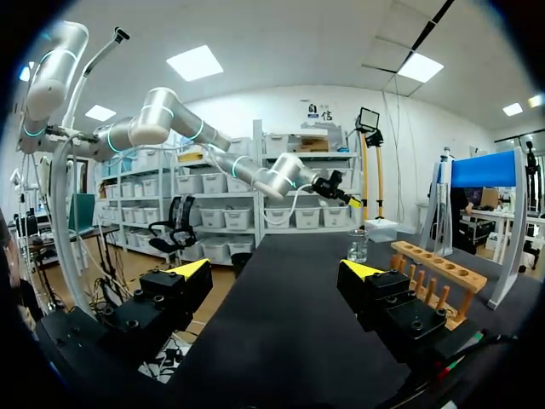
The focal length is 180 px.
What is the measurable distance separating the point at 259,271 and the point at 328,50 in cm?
237.8

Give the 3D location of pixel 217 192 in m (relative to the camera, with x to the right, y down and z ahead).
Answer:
(-0.694, -0.082, 2.053)

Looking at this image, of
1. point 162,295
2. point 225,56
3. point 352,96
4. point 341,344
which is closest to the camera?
point 162,295

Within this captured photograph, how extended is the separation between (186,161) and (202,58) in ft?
4.51

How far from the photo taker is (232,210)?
1.97 m

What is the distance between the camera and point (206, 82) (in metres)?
2.16

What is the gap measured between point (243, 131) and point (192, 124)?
206.9 cm

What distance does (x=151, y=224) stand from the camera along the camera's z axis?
1.73 metres

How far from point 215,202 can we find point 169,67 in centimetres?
207.8

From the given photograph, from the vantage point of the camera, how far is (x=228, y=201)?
7.983ft

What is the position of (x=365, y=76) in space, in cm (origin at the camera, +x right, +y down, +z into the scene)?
(133.0, -182.3, 196.2)

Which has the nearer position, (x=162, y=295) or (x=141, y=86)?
(x=162, y=295)

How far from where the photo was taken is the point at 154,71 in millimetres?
1552

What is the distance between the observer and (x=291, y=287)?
1.129 ft

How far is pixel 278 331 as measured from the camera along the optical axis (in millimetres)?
208

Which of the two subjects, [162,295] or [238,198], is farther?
[238,198]

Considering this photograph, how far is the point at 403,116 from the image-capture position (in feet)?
7.38

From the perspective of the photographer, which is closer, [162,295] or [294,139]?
[162,295]

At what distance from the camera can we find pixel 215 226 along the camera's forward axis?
2.03 m

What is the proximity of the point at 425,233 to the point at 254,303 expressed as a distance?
0.45m

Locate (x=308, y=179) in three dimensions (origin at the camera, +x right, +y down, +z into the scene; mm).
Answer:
(128, -78, 700)

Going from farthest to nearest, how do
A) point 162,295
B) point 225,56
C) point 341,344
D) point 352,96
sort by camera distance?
point 352,96, point 225,56, point 341,344, point 162,295

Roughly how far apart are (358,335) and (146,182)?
9.454ft
